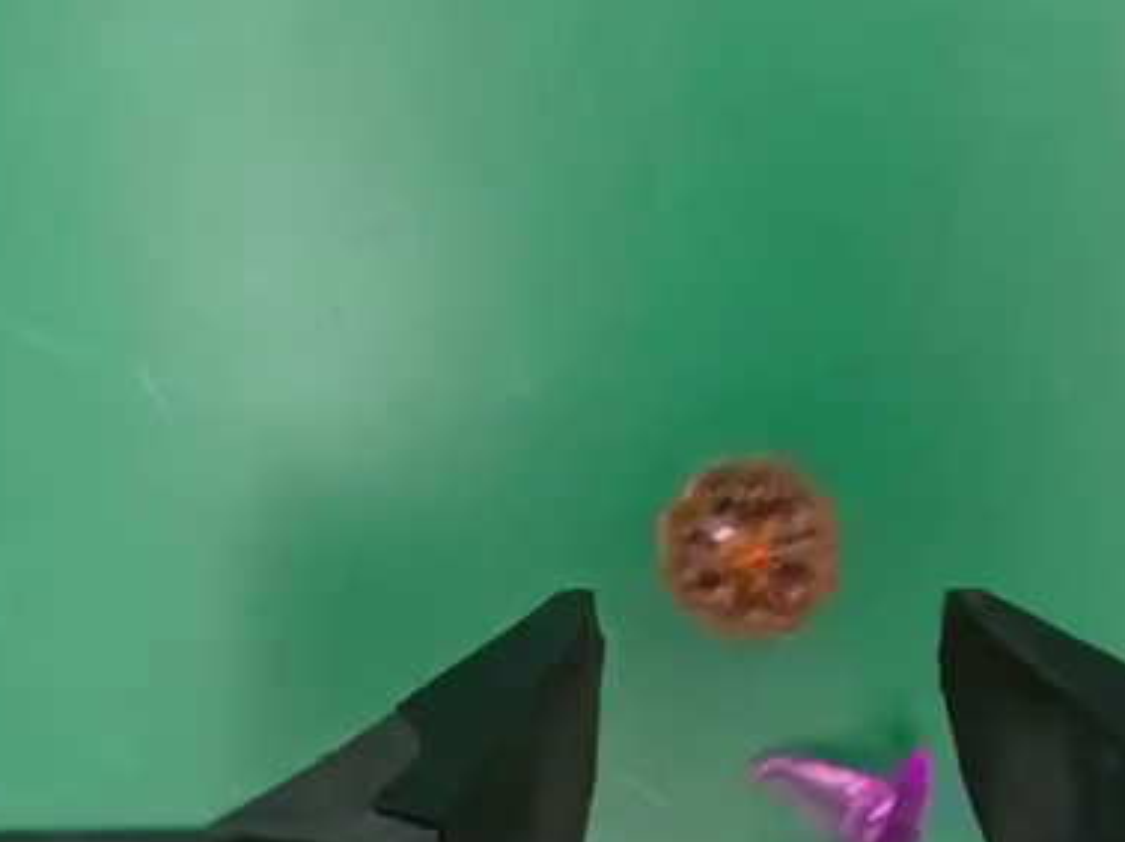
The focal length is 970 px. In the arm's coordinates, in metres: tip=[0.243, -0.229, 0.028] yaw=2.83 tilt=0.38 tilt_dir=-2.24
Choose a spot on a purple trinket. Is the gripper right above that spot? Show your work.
Purple trinket: at (861, 813)
Where the gripper would land: (757, 627)
Offset right in the picture ≈ 0.014 m
Offset up in the picture ≈ -0.025 m
Picture right, in the arm's axes = (cos(yaw), sin(yaw)) = (cos(2.83), sin(2.83)) = (-0.952, 0.307)
Picture up, in the arm's axes = (-sin(yaw), cos(yaw)) = (-0.307, -0.952)
Move = offset right * picture right + offset up * picture up = 0.014 * (-0.952, 0.307) + (-0.025) * (-0.307, -0.952) = (-0.006, 0.028) m
New position = tip + move = (0.243, -0.229) + (-0.006, 0.028) = (0.237, -0.201) m
Length of the move = sqrt((-0.006)^2 + 0.028^2) = 0.029 m
Lined up (within 0.02 m)? 0.029 >= 0.02, so no
